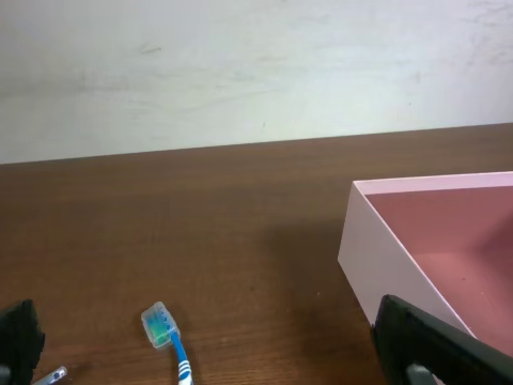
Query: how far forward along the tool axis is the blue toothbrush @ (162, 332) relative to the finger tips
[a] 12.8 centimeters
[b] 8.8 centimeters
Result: a
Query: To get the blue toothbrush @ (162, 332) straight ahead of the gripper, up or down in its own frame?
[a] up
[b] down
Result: b
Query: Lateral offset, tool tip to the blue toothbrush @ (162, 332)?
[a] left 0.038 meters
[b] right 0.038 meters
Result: a
